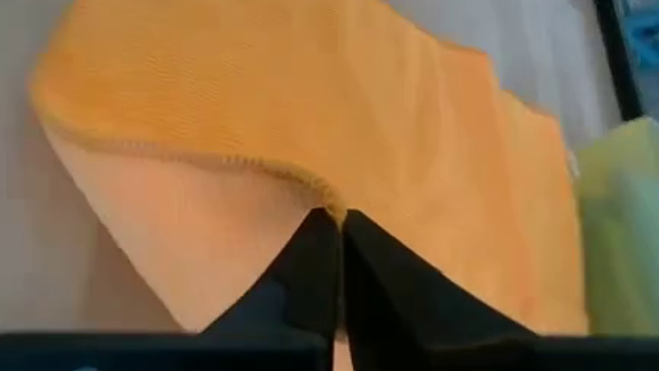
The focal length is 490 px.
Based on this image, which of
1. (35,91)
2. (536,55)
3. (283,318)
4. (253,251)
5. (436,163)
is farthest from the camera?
(536,55)

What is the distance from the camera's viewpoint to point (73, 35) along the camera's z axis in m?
0.168

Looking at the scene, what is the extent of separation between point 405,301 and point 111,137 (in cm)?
13.5

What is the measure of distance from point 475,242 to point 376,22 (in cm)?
14.5

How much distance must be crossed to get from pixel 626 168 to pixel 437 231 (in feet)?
0.614

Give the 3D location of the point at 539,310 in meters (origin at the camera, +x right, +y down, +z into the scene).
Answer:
(0.134, 0.080, 0.332)

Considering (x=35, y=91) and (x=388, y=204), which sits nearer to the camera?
(x=35, y=91)

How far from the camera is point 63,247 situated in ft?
0.501

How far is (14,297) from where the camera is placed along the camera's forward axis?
0.140 metres

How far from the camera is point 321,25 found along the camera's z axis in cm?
25.9

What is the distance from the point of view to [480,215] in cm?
31.5

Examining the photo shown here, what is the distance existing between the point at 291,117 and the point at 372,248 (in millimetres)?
148

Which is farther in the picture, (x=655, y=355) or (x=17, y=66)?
(x=17, y=66)

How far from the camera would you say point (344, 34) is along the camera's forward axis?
0.888 ft

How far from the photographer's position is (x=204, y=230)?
18.4cm

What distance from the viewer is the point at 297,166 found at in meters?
0.219

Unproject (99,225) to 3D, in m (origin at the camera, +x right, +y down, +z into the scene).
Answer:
(-0.078, 0.014, 0.162)

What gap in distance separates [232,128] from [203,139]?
1.5cm

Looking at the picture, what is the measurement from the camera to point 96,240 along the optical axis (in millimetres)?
160

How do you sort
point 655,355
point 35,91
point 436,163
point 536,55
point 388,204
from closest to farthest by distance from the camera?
point 655,355 → point 35,91 → point 388,204 → point 436,163 → point 536,55

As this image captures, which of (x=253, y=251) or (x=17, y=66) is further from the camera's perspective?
(x=253, y=251)

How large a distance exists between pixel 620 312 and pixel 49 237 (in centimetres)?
36.4

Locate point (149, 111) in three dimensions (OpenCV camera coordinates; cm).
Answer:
(-6.7, -2.8, 17.9)
